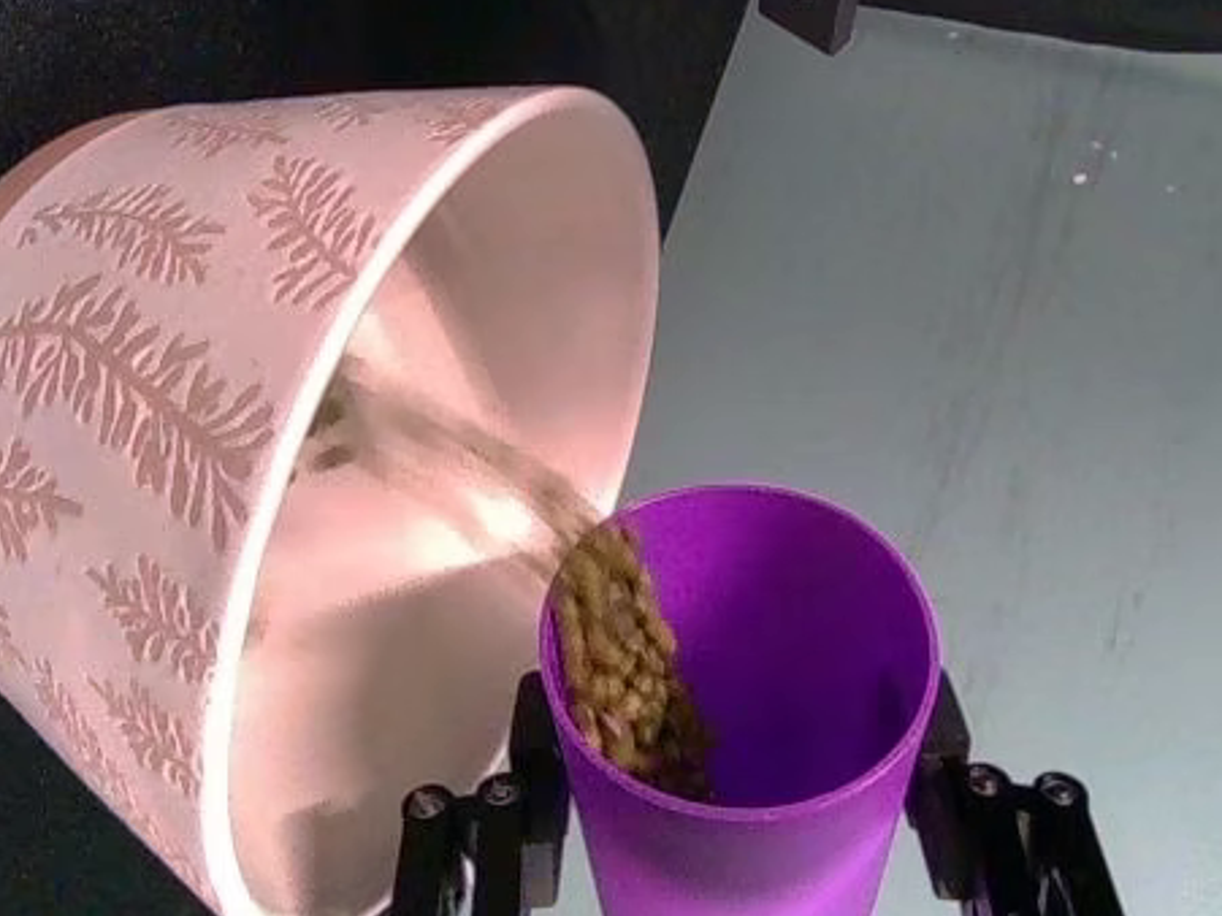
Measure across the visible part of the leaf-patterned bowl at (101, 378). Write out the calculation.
Real size ≈ 10.0 cm
Edge pixels: (87, 781), (402, 93)
Size in the image = √((402 - 87)² + (781 - 93)²) = 757 px
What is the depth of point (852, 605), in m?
0.16
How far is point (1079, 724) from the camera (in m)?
0.67
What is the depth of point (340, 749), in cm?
19.4
